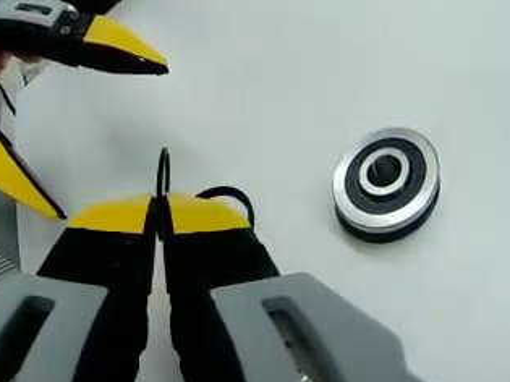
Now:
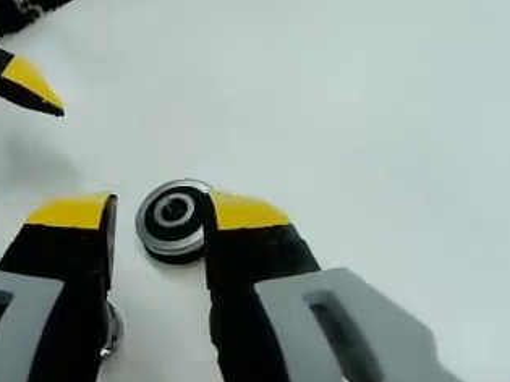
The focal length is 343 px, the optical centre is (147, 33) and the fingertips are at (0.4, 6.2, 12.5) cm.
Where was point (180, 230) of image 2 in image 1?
[393, 198]
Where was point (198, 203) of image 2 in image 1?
[412, 160]
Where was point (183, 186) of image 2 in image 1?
[389, 138]
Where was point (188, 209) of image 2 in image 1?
[402, 169]
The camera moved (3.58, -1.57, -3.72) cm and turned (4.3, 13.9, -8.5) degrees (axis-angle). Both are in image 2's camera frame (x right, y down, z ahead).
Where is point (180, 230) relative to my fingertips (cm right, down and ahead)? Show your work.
Same point in image 1: (393, 198)
Lens distortion: too large to triangulate
Depth: about 13.2 cm
Right of the camera: about 1.4 cm
Down from the camera: about 8.6 cm
From the fingertips = (right, down, depth) - fingertips = (1.4, 8.6, 13.2) - (0.4, 6.2, 12.5) = (1.0, 2.4, 0.7) cm
Between the fingers? no
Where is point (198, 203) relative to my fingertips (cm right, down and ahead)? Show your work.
Same point in image 1: (412, 160)
Lens distortion: too large to triangulate
Depth: about 14.0 cm
Right of the camera: about 2.3 cm
Down from the camera: about 7.6 cm
From the fingertips = (right, down, depth) - fingertips = (2.3, 7.6, 14.0) - (0.4, 6.2, 12.5) = (1.9, 1.4, 1.5) cm
Between the fingers? maybe
